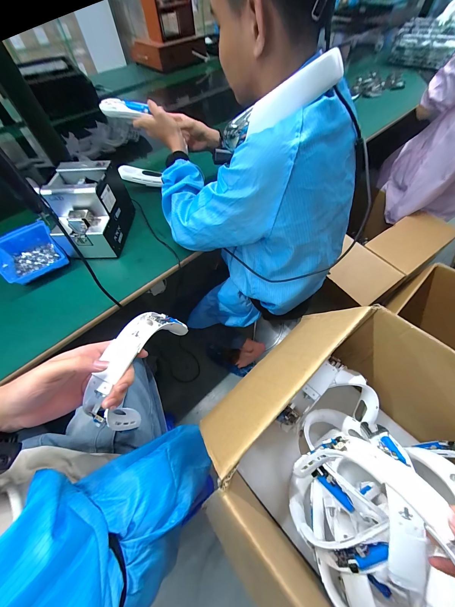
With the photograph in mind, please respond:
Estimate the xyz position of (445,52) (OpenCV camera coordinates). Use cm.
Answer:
(127.4, -146.7, 132.7)

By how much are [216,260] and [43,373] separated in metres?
0.607

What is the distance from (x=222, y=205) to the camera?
1.396 feet

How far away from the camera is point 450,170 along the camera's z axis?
37.70 inches

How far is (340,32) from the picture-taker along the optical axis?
1795mm

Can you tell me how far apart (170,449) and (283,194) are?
57.8cm

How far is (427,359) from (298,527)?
39.8 centimetres

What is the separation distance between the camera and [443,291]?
98.1 centimetres

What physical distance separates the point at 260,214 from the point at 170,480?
0.544 metres

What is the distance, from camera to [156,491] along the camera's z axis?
1.359 ft

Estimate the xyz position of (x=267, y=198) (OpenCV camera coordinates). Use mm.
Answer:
(70, -183, 397)

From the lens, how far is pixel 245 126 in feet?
1.471

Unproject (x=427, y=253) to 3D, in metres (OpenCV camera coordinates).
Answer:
(0.887, -0.219, 1.005)

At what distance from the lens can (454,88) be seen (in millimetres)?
886

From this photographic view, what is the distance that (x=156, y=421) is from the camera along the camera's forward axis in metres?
0.575

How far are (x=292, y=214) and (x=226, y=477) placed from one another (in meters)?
0.430

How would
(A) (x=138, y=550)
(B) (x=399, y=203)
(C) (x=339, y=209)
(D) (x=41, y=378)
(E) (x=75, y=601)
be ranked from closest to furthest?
(E) (x=75, y=601), (D) (x=41, y=378), (A) (x=138, y=550), (C) (x=339, y=209), (B) (x=399, y=203)

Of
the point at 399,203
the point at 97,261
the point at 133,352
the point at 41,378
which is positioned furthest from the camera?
the point at 399,203

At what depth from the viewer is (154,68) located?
4.352ft

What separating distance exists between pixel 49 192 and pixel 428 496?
31.48 inches

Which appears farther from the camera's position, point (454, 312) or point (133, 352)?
point (454, 312)

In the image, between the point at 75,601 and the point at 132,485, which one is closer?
the point at 75,601

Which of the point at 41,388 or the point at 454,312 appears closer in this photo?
the point at 41,388
